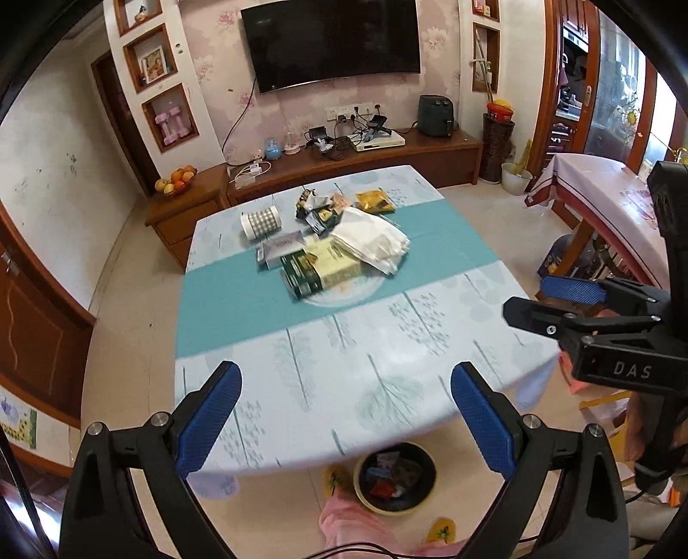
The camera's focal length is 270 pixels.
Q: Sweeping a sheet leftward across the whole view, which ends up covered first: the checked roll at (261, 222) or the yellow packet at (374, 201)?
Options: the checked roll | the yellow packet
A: the yellow packet
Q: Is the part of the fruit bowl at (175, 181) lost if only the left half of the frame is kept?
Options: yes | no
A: no
